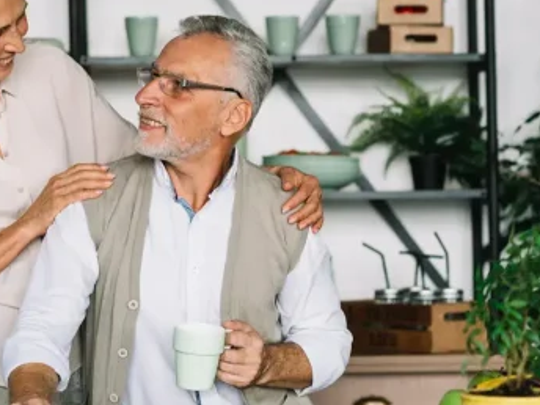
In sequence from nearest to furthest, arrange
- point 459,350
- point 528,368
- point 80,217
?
1. point 528,368
2. point 80,217
3. point 459,350

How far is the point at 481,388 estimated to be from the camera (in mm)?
2024

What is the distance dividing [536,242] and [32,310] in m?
1.04

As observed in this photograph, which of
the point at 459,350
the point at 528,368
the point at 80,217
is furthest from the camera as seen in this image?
the point at 459,350

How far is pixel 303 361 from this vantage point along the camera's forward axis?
2.60 m

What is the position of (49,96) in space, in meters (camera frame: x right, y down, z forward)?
(-0.43, -0.21, 2.84)

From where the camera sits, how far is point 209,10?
14.9 feet

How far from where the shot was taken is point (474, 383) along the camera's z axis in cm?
208

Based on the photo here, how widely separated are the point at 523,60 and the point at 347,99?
0.58 m

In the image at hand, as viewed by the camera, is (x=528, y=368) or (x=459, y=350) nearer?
(x=528, y=368)

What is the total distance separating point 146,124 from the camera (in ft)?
8.62

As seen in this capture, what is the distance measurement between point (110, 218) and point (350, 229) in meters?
2.02

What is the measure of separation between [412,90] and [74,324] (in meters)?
2.15

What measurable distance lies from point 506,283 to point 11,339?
3.13 feet

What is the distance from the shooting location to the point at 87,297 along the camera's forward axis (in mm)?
2598

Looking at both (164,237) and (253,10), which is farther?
(253,10)

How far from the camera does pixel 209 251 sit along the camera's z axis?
265cm

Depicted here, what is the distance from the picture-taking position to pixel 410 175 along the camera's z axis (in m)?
4.59

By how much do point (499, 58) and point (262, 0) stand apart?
0.78 metres

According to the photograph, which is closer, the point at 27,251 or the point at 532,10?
the point at 27,251

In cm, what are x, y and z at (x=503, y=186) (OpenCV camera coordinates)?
(70, -5, 438)

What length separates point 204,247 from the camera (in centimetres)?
265

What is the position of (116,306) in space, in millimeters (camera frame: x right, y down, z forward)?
(-272, 186, 2566)
